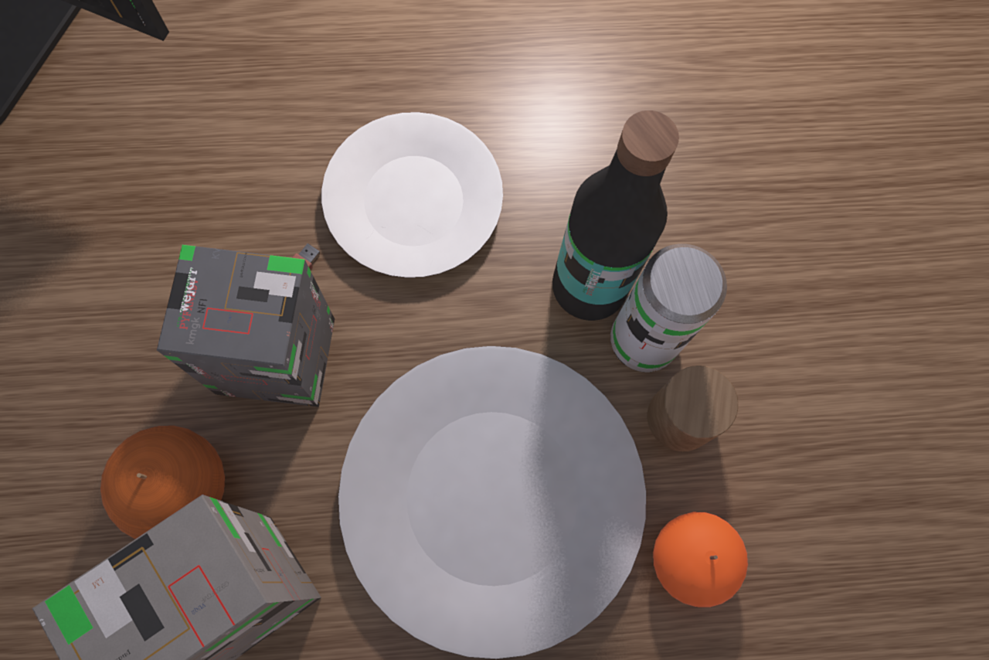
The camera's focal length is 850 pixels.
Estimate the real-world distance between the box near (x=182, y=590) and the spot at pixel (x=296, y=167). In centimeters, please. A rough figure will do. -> Approximately 37 centimeters.
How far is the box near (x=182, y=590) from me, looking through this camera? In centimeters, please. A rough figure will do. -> Approximately 43 centimeters.
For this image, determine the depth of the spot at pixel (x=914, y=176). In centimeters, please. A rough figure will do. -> Approximately 70 centimeters.
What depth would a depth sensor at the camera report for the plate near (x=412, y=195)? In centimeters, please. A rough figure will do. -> Approximately 68 centimeters.
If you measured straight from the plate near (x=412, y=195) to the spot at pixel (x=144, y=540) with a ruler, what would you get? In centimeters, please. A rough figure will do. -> Approximately 34 centimeters.
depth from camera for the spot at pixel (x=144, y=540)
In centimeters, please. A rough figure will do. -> Approximately 44 centimeters.
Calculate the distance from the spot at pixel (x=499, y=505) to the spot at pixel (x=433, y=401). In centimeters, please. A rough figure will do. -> Approximately 9 centimeters.
